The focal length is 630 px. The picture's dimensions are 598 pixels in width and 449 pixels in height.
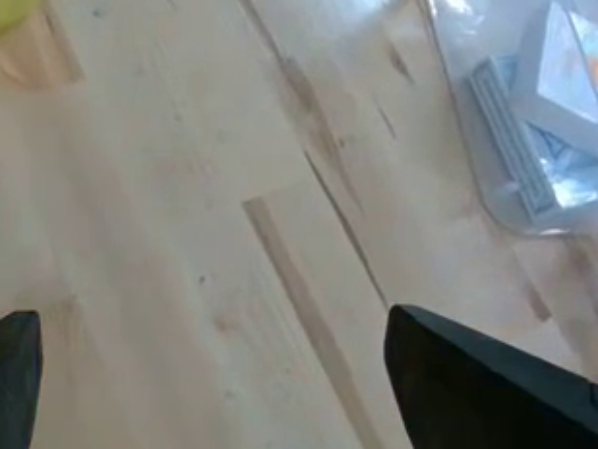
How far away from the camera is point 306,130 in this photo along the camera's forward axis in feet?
1.061

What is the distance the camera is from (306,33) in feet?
1.137

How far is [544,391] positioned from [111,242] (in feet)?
0.681

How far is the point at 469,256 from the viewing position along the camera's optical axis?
33.9 centimetres

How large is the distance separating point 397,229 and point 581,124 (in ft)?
0.351

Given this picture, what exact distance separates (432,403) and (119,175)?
0.669 feet

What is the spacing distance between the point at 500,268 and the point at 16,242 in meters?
0.237

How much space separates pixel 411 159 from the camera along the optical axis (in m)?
0.346

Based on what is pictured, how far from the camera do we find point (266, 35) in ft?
1.099

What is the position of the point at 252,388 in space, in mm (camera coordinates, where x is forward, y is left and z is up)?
(263, 20, -68)

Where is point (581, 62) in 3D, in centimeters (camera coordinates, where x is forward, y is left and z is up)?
(35.8, -14.1, 8.2)

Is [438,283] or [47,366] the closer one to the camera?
[47,366]

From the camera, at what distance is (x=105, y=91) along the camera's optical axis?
0.926 ft

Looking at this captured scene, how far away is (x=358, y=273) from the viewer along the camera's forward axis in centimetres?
30.6

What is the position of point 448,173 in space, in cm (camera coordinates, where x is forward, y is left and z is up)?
(35.4, -7.5, 2.7)

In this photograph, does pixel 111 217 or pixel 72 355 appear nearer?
pixel 72 355

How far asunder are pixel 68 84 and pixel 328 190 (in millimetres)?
132

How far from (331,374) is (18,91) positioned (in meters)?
0.185

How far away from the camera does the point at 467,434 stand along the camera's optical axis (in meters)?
0.090

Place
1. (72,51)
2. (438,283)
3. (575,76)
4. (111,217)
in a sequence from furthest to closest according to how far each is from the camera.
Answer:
(575,76) > (438,283) > (72,51) > (111,217)

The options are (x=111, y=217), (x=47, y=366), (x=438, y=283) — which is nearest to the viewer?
(x=47, y=366)

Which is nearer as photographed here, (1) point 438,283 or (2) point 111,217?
(2) point 111,217

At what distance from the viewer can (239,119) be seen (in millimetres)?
309
